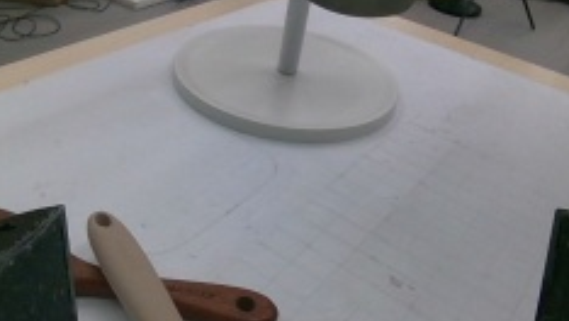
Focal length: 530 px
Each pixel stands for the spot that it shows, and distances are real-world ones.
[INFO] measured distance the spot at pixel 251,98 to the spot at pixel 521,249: 23.4 cm.
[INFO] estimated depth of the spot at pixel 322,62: 52.6 cm.
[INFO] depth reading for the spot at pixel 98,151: 37.5 cm.
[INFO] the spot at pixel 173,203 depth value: 34.3 cm.
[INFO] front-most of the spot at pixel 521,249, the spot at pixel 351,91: The spot at pixel 521,249.
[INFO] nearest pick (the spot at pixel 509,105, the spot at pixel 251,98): The spot at pixel 251,98.
